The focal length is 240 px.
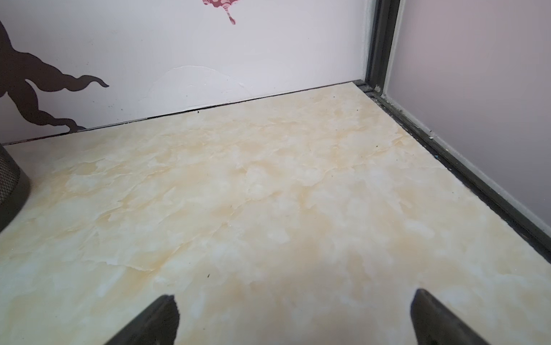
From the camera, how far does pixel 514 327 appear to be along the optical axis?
0.522 feet

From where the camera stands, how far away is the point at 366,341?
165 millimetres

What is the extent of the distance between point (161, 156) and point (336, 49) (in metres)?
0.37

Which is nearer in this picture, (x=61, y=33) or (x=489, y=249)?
(x=489, y=249)

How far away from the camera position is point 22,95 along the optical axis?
0.41m

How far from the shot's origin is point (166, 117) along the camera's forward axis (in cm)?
44.3

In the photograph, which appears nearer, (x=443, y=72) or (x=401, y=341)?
(x=401, y=341)

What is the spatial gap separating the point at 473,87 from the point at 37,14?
620 millimetres

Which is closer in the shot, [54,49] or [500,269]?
[500,269]

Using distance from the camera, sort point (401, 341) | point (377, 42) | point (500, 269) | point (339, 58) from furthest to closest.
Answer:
point (339, 58) → point (377, 42) → point (500, 269) → point (401, 341)

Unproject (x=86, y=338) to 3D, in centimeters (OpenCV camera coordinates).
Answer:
(-13.8, 11.4, 19.1)

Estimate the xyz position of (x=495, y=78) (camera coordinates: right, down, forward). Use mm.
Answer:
(278, -110, 282)

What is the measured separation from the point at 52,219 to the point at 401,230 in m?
0.37

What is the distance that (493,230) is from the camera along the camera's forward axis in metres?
0.21

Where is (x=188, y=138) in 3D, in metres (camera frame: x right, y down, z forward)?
(-0.131, -0.049, 0.381)

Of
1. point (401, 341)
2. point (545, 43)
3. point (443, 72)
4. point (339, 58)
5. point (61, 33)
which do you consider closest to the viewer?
point (401, 341)

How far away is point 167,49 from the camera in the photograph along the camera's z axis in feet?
1.38

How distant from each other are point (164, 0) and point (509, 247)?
52.4 cm

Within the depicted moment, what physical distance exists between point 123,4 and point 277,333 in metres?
0.46

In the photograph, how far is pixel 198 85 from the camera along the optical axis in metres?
0.46

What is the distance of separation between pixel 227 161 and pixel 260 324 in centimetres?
19.6

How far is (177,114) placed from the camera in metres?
0.44

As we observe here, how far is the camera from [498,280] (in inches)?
7.14
